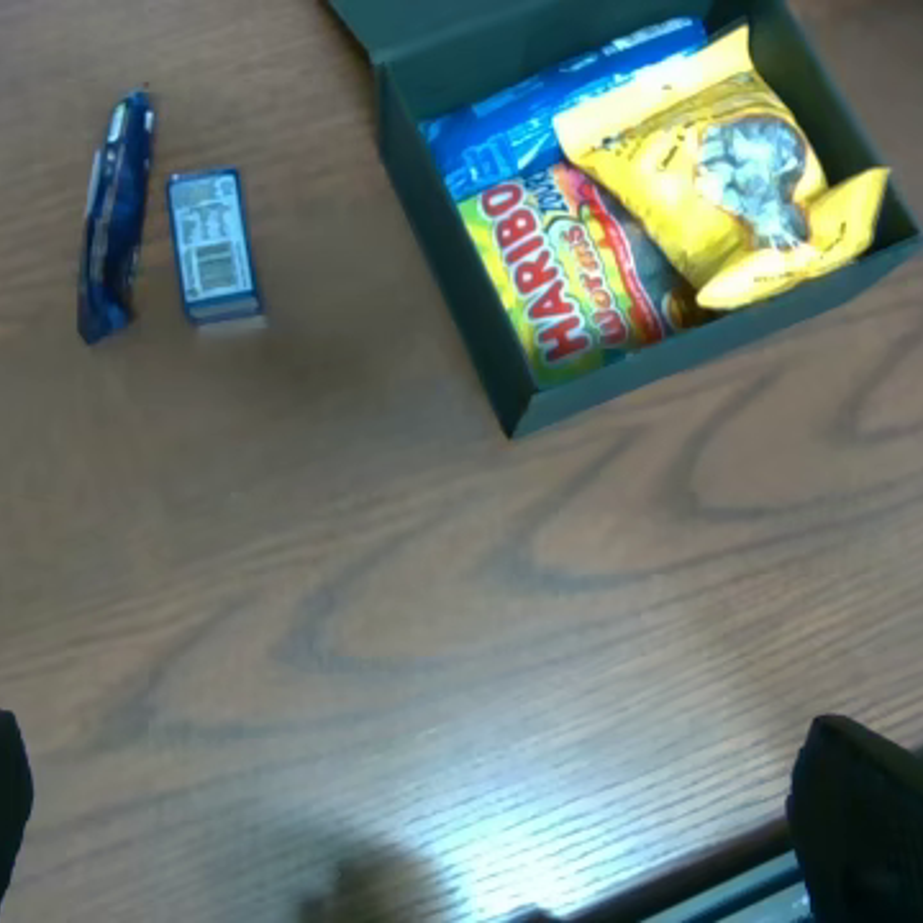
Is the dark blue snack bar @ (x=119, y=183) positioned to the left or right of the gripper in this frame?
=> For the dark blue snack bar @ (x=119, y=183), it's left.
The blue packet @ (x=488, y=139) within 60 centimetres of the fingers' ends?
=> Yes.
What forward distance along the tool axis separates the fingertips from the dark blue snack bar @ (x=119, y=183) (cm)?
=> 38.9 centimetres or so.
